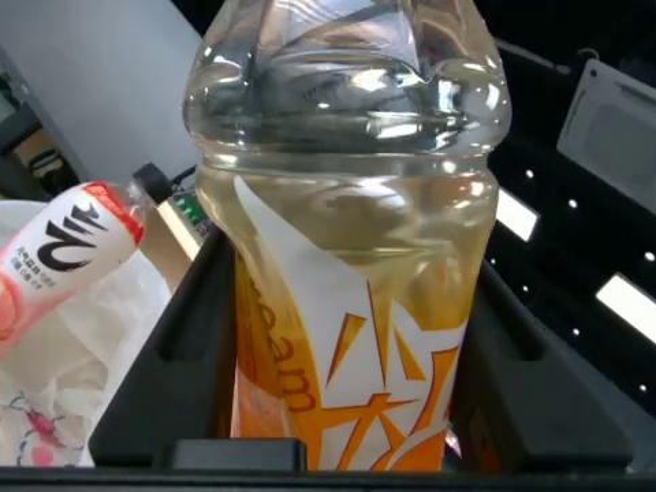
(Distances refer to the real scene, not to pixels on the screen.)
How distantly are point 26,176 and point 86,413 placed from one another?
1.756ft

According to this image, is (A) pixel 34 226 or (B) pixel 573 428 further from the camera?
(A) pixel 34 226

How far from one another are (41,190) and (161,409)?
2.837 ft

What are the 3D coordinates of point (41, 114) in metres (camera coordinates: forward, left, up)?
(0.683, 0.457, 0.211)

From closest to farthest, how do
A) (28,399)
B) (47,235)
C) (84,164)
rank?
(47,235)
(28,399)
(84,164)

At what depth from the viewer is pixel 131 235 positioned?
340mm

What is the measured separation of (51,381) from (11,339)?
10.5 cm

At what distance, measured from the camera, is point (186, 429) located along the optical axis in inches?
2.62

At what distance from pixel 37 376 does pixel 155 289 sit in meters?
0.131

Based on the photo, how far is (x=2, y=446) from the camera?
320 mm

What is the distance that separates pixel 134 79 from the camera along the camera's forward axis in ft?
2.403

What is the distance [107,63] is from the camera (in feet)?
2.420

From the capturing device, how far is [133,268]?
0.449 metres

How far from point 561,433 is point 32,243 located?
34.9 cm

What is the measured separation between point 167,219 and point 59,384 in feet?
0.960

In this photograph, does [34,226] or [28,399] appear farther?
[28,399]

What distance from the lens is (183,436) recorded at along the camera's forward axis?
6.5 cm

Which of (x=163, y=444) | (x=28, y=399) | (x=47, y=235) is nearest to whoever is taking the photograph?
(x=163, y=444)

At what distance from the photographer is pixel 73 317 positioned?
433 millimetres

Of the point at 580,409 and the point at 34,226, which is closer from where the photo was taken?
the point at 580,409

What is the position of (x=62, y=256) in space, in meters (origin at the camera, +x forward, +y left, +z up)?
(0.314, 0.194, -0.008)

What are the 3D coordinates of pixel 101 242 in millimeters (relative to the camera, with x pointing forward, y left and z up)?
(324, 169, 2)

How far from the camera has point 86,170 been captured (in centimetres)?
65.6
